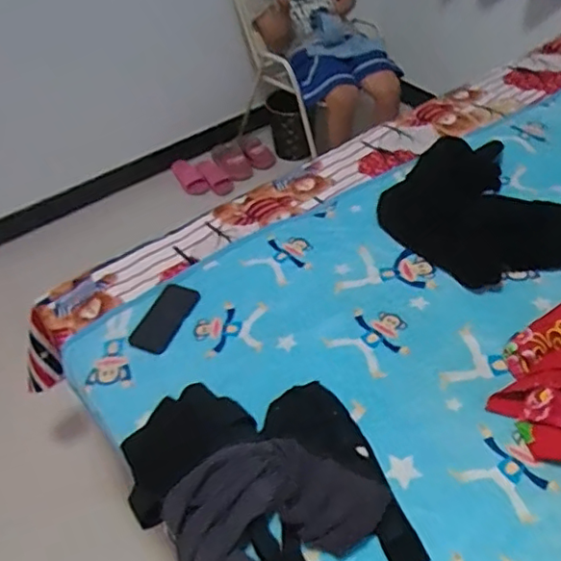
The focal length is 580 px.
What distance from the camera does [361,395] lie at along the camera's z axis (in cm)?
100.7

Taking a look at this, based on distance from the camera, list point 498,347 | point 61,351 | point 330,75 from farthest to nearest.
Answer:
point 330,75 → point 61,351 → point 498,347

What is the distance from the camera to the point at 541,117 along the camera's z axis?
5.404ft

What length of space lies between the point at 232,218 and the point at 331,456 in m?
0.704

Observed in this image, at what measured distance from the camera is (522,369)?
3.305 feet

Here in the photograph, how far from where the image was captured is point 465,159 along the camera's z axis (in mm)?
1445

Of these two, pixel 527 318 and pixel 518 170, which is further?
pixel 518 170

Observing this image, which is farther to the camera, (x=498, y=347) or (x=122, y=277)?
(x=122, y=277)

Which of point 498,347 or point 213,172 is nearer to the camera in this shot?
point 498,347

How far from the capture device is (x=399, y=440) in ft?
3.097

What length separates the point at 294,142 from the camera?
266.7 centimetres

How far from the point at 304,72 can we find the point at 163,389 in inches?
61.94

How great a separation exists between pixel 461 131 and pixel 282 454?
42.81 inches

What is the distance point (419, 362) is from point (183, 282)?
0.528m

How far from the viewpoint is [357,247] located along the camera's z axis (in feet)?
4.255

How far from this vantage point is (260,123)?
2820 millimetres

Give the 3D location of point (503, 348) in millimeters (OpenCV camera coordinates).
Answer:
(401, 123, 1045)

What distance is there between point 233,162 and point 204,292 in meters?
1.619

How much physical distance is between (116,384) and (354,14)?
7.137ft

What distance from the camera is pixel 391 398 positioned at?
3.292 feet

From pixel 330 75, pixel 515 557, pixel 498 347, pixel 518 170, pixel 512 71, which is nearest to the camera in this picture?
pixel 515 557

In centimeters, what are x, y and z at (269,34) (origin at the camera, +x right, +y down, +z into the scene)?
(-4.1, -95.1, 228.2)

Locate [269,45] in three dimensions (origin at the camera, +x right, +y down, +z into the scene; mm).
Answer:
(-43, -949, 2388)
